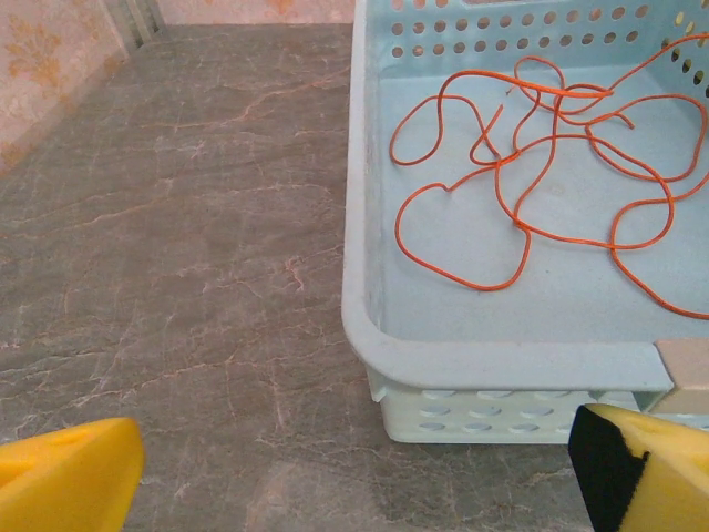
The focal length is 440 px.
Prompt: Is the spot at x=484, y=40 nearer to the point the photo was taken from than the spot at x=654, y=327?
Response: no

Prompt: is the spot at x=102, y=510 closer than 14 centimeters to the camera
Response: yes

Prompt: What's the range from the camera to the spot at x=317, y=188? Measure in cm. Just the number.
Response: 25.8

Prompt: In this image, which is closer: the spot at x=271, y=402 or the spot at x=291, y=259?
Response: spot at x=271, y=402

